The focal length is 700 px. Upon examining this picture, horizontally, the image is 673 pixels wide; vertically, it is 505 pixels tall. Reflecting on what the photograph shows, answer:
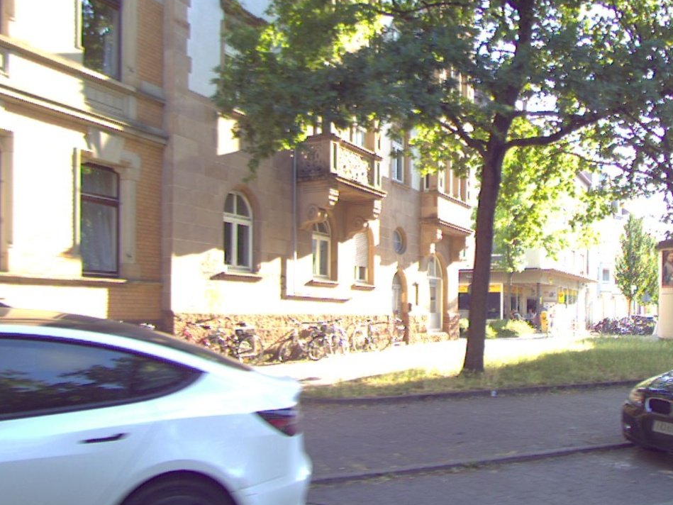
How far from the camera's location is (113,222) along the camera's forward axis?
45.9ft

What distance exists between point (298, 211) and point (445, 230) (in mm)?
12422

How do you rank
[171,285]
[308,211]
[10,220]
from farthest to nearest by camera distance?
[308,211] → [171,285] → [10,220]

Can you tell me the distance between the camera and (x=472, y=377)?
1183 centimetres

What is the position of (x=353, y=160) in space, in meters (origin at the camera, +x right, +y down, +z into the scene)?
(0.51, -2.47, 19.95)

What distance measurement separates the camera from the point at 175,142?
14909 mm

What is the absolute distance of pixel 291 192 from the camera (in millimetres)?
18732

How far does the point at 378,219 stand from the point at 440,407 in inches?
586

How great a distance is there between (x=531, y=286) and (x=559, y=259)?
3.55 metres

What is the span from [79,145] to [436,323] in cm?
1927

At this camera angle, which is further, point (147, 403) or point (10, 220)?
point (10, 220)

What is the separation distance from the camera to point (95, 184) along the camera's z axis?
46.4 ft

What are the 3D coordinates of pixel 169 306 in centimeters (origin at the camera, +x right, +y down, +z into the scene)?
(-341, 107, 1453)

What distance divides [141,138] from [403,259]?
43.4 ft

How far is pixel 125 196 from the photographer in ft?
46.0

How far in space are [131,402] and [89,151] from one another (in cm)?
1056

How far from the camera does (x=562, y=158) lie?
74.1 ft

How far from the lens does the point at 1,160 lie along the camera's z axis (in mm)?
11797

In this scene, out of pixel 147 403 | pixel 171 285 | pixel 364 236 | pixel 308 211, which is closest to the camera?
pixel 147 403

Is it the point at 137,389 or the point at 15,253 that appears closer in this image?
the point at 137,389

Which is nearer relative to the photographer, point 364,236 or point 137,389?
point 137,389

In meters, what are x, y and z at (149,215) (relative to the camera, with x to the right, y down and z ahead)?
(-3.79, -0.71, 14.58)

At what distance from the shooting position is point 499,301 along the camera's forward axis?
46735 millimetres
